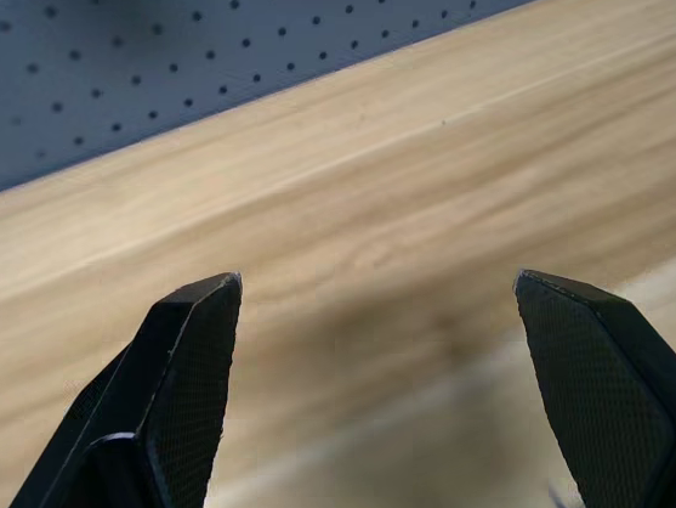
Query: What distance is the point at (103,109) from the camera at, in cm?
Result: 31.8 cm from the camera.
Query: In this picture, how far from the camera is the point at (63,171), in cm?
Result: 32.6 cm from the camera.
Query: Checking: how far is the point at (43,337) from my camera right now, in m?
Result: 0.229 m or so.
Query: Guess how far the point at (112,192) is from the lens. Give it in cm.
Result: It's roughly 29.8 cm from the lens.
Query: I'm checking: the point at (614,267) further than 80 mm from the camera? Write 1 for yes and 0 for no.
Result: 1
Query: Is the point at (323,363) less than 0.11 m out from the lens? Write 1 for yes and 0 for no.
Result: 0
